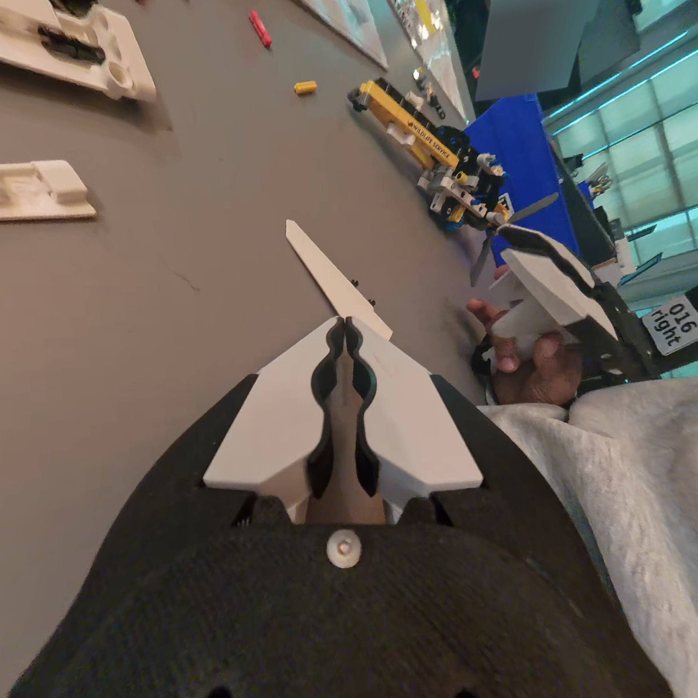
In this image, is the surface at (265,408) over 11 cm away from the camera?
no

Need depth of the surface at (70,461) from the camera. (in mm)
79 mm

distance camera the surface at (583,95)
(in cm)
482.7 cm

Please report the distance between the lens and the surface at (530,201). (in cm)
41.9 cm

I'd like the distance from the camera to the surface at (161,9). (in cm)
12.6 cm

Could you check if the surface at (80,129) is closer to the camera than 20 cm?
yes

